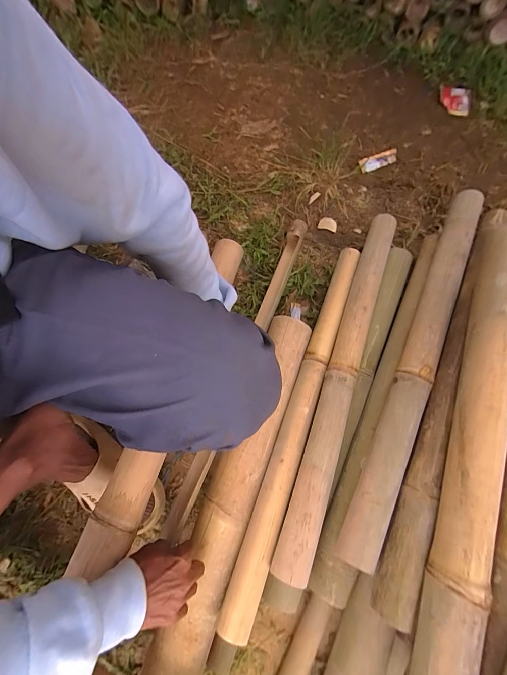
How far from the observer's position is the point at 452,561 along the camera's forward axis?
351mm

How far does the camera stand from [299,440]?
0.503 metres

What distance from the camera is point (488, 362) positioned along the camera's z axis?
399 millimetres

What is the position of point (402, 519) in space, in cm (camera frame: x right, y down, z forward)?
(20.0, 24.5, 40.9)

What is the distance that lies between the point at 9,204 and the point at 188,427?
0.197 m

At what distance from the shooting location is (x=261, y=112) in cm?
83.5

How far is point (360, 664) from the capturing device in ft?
1.282

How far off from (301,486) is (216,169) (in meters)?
0.752

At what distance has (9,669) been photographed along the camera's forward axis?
0.242 m

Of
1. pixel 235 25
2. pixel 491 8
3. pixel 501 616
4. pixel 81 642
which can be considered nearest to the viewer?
pixel 81 642

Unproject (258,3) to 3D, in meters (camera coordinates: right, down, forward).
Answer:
(0.014, -1.009, 0.919)

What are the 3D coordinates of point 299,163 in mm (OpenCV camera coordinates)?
(116, -440, 768)

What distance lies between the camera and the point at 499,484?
0.361 m

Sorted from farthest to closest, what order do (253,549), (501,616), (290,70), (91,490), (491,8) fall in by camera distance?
(290,70) > (491,8) > (91,490) > (253,549) > (501,616)

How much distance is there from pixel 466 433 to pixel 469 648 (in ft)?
0.728

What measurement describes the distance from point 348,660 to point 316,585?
8.3 cm

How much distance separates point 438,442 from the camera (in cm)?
43.0

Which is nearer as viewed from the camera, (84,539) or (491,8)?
(84,539)

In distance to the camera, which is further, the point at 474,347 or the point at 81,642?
the point at 474,347

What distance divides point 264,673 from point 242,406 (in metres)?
0.558

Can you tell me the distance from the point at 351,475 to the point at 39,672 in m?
0.423

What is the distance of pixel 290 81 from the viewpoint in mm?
832

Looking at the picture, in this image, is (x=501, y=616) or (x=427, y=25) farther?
(x=427, y=25)
